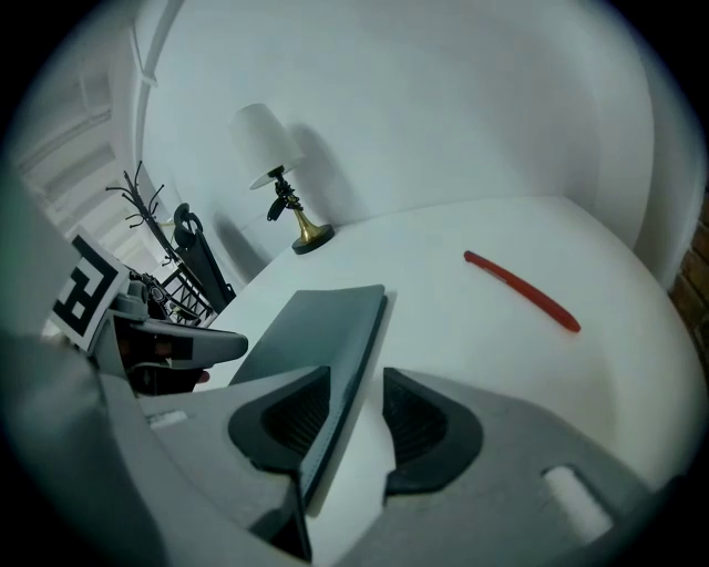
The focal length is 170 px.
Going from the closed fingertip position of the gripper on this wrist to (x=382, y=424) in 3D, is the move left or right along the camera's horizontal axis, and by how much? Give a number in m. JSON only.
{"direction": "right", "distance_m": 0.028}

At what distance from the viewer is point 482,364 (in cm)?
10.2

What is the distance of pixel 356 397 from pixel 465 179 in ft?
1.461

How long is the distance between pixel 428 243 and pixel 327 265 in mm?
193

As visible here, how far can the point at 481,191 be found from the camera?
0.296m

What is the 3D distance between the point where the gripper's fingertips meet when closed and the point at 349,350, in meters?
0.043

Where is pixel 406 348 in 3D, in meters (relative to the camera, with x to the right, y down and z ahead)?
(0.047, 0.058, 0.141)

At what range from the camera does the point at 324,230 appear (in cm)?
45.6

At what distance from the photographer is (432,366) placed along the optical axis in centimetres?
11.9

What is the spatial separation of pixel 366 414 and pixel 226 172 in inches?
36.01

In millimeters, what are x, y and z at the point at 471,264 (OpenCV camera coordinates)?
(147, -25, 183)

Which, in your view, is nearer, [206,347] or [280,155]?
[206,347]

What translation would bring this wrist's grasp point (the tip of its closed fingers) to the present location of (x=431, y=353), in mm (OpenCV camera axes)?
(73, 6, 21)

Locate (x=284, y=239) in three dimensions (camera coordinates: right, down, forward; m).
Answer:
(-0.297, -0.190, 0.675)

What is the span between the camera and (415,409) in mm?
64

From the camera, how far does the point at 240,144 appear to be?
271mm

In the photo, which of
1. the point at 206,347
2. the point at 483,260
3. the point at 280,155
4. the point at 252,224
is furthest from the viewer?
the point at 252,224

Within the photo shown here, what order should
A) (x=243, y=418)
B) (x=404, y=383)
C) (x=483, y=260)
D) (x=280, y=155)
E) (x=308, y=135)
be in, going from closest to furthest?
(x=243, y=418) → (x=404, y=383) → (x=483, y=260) → (x=280, y=155) → (x=308, y=135)

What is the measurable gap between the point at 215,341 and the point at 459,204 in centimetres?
48.2

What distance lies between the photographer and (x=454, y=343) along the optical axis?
12.5 cm

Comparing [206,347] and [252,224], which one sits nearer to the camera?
[206,347]

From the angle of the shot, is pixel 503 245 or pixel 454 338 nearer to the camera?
pixel 454 338

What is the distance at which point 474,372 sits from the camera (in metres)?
0.100

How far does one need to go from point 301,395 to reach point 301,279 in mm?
274

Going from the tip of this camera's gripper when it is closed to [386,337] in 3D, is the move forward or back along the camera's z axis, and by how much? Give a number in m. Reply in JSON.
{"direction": "forward", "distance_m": 0.052}

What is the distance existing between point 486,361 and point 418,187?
0.390 m

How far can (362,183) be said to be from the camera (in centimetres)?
40.2
